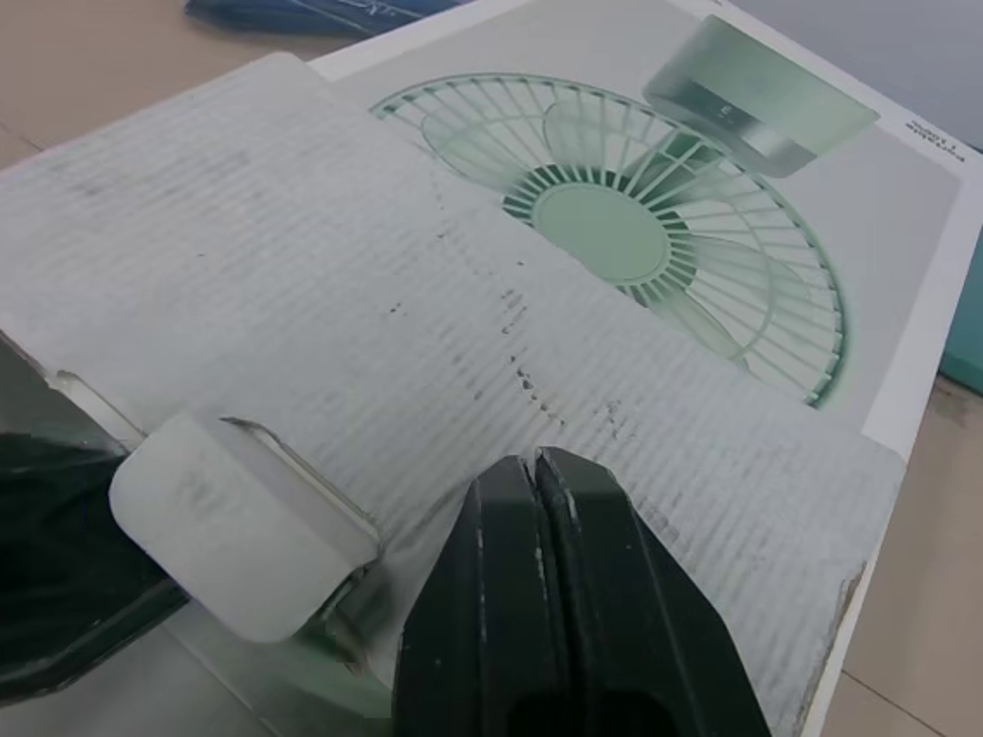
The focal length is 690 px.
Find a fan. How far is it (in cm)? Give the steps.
Position in the image: (618, 184)
Endpoints: (467, 75), (843, 341)
Span in pixels = sqrt((843 - 467)^2 + (341 - 75)^2) = 461 px
Real span: about 10.6 cm
Depth = focal length * real span / span in pixels = 690 * 10.6 / 461 = 15.9 cm
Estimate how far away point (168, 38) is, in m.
0.32
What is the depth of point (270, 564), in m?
0.09
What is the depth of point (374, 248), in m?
0.13
